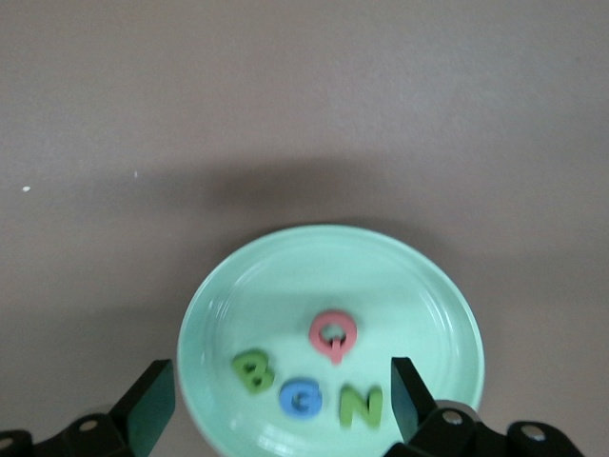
The distance between the lens and the plate near (419, 287) is 23.4 cm.
Taking depth into account, the plate near (419, 287) and the surface at (449, 193) are 6.2 cm apart.
The surface at (533, 368) has a depth from the camera of 25.1 cm.
The camera is separated from the surface at (327, 386) by 26.3 cm.
The depth of the surface at (143, 334) is 27.1 cm.
